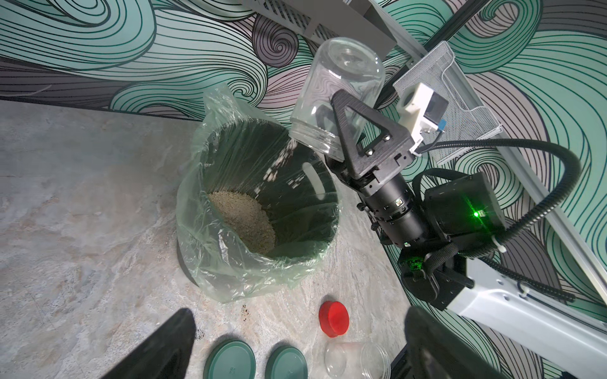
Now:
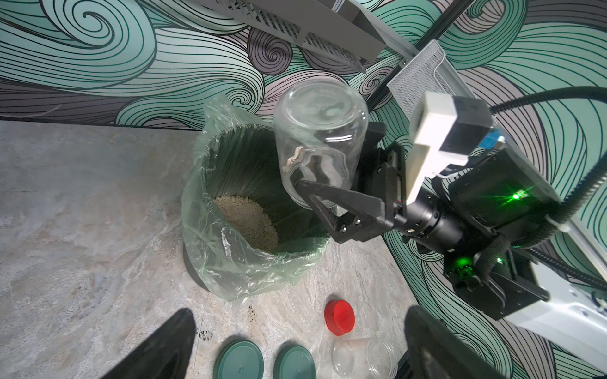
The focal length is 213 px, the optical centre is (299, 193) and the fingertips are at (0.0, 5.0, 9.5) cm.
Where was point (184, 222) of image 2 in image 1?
[178, 219]
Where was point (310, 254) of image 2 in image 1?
[311, 260]
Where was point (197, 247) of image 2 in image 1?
[192, 246]
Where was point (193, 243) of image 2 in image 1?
[187, 242]
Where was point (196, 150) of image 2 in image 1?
[195, 143]
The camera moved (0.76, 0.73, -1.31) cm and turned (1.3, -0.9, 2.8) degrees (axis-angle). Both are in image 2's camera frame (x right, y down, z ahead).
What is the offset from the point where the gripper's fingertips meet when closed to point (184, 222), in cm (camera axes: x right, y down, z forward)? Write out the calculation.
Match in image 1: (178, 219)
Lens distortion: small
Corrected for the turn = (178, 219) rotated by (-1.3, 0.9, -2.8) degrees = (184, 229)
Parallax in y = 229 - 222 = 7 px, too small to triangulate
Depth by eye: about 24.8 cm
Right of the camera: about -13.5 cm
Down from the camera: about 3.2 cm
From the fingertips = (right, down, depth) - fingertips = (-13.5, 3.2, 24.8) - (0.0, 5.0, 9.5) = (-13.5, -1.8, 15.3) cm
Would closing now pinch that exact spot? no
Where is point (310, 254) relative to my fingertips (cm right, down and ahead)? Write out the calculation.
Match in image 1: (311, 260)
Lens distortion: small, but non-square pixels can throw off triangulation
Depth by eye: about 25.2 cm
Right of the camera: about 1.3 cm
Down from the camera: about 6.8 cm
From the fingertips = (right, down, depth) - fingertips = (1.3, 6.8, 25.2) - (0.0, 5.0, 9.5) = (1.3, 1.8, 15.7) cm
Would closing now pinch that exact spot? no
